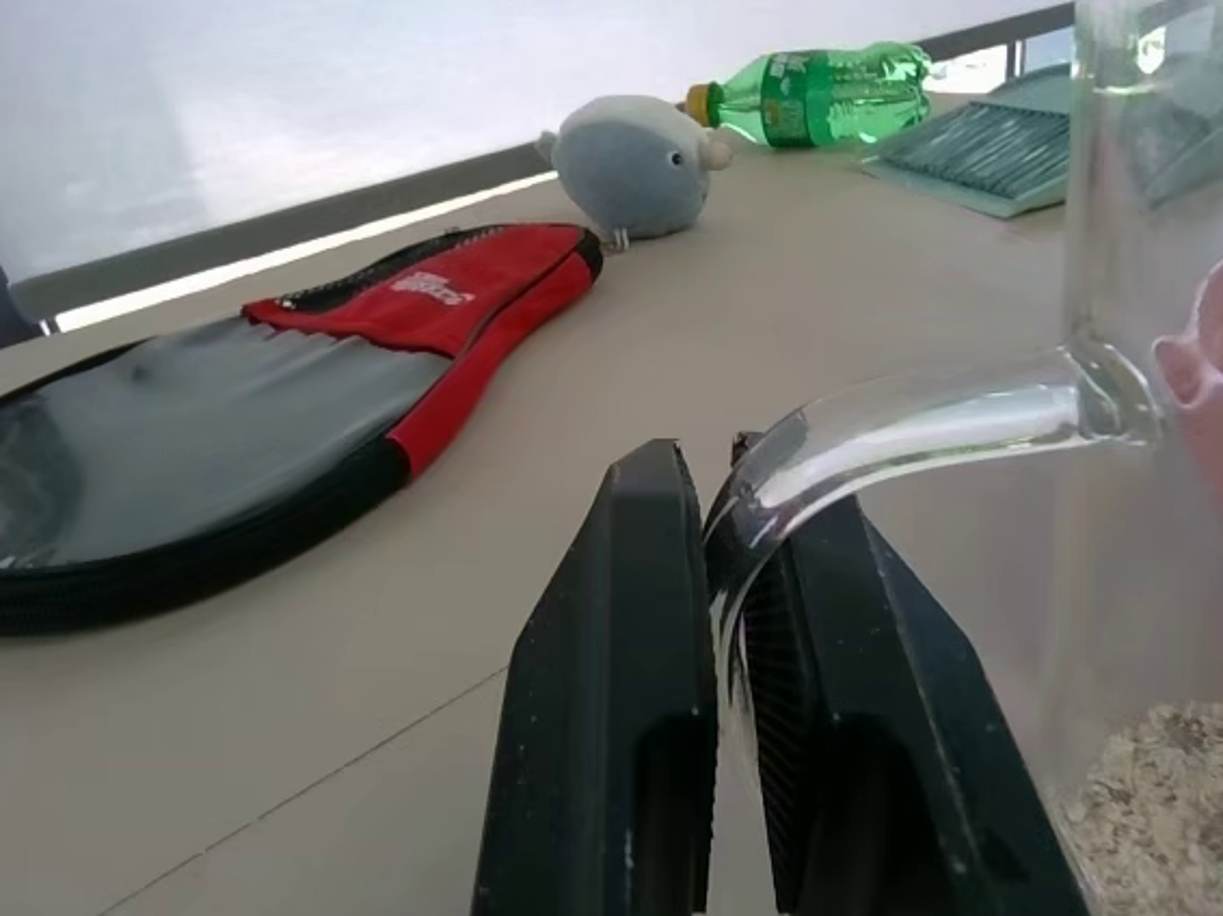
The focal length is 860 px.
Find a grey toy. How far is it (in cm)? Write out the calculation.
Location: (632, 160)
Edges: (589, 105), (693, 221)
Apparent size = √((693 - 589)² + (221 - 105)²) = 156 px
Real size ≈ 7.7 cm
Distance = focal length × real size / apparent size = 860 × 7.7 / 156 = 42.4 cm
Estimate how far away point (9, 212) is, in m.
0.57
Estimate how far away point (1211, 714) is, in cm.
13.4
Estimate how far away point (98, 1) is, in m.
0.56
